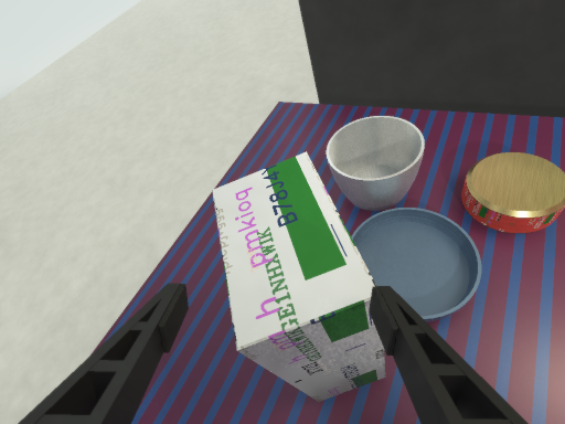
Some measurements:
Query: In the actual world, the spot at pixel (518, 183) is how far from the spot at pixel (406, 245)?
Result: 11.8cm
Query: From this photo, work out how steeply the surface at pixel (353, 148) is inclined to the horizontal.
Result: 78 deg
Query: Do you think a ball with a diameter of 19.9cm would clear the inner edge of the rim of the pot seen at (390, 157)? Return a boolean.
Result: false
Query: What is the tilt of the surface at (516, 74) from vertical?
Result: 0 deg
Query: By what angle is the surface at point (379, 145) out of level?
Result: 77 deg
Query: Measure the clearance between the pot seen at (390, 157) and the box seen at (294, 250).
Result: 8.1cm
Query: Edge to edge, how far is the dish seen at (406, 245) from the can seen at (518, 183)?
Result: 2.7cm
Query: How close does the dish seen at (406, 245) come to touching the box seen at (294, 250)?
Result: 0.7cm
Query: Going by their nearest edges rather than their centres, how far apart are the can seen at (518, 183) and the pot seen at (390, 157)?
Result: 4.7cm
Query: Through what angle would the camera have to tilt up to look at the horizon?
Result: 49 deg
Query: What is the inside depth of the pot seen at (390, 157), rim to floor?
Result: 6.5cm
